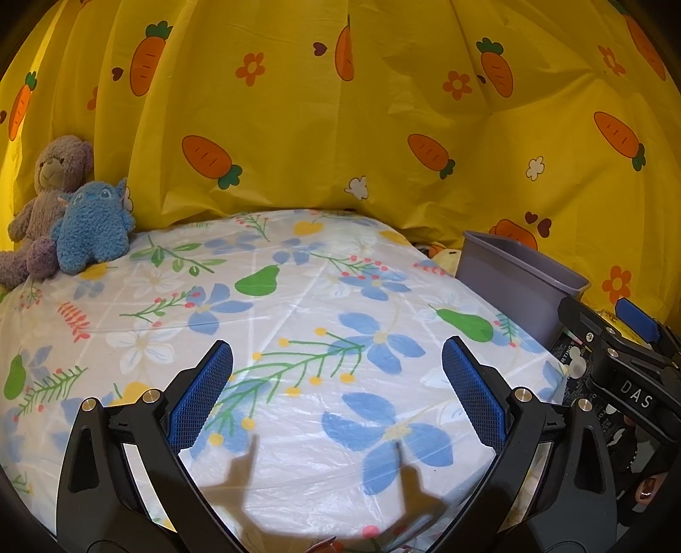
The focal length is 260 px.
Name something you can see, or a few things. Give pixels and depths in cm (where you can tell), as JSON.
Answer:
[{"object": "cloth", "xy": [298, 306], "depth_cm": 31.4}, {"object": "blue plush toy", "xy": [92, 226]}, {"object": "yellow carrot-print curtain", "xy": [341, 128], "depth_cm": 46.0}, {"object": "purple teddy bear", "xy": [47, 204]}]

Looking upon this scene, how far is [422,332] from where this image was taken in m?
0.289

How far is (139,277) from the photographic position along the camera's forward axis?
32.3 centimetres

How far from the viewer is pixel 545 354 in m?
0.249

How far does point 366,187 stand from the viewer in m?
0.568

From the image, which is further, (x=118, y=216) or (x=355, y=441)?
(x=118, y=216)

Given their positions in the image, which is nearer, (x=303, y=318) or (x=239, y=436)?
(x=239, y=436)

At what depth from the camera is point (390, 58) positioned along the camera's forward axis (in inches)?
18.94

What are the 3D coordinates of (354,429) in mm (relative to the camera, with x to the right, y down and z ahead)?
(14, 124, 176)

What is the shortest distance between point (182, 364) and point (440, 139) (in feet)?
2.405

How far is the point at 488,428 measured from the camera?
62 millimetres

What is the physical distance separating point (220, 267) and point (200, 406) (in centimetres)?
33.9

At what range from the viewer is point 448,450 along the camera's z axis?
6.11 inches

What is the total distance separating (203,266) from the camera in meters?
0.377

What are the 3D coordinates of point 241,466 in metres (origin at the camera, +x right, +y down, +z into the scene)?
(-0.067, 0.137, 0.135)

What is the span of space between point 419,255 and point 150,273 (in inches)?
18.89

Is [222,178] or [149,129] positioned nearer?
[149,129]

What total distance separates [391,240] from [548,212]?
424 millimetres
